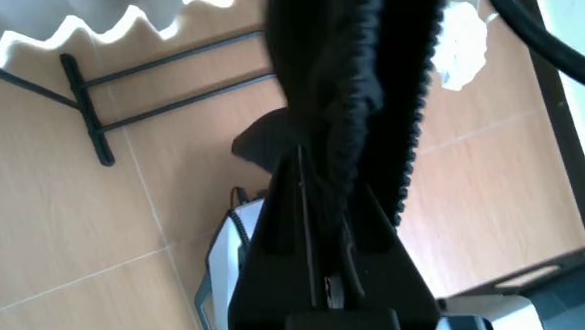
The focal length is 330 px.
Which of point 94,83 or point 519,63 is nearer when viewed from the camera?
point 94,83

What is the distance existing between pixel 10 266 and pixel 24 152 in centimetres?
38.4

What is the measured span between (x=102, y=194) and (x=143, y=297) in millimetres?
387

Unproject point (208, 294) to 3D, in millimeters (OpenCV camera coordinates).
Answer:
(-246, 379, 952)

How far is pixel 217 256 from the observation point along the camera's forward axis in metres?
0.933

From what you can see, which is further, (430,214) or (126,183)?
(430,214)

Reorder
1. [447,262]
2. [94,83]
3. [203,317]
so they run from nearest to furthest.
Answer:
1. [203,317]
2. [94,83]
3. [447,262]

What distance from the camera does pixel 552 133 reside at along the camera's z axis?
1433 millimetres

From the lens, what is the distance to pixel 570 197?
1.422 m

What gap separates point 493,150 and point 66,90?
1.669 m

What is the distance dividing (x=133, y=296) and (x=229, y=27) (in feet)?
3.369

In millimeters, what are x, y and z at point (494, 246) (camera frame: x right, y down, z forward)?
(839, 338, 1355)

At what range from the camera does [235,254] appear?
93.5cm

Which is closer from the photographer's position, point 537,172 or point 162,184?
point 162,184

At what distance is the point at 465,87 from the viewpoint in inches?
54.44

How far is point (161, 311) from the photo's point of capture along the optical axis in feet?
3.715

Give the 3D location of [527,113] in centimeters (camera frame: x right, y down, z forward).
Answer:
(102.1, -22.3, 142.5)

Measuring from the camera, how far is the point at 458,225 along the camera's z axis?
52.65 inches

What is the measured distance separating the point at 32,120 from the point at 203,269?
2.575 ft

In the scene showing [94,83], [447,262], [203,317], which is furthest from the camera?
[447,262]

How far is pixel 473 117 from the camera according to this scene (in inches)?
54.40

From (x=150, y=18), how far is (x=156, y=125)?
1.159 ft

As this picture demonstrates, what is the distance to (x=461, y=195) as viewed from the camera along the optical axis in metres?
1.349
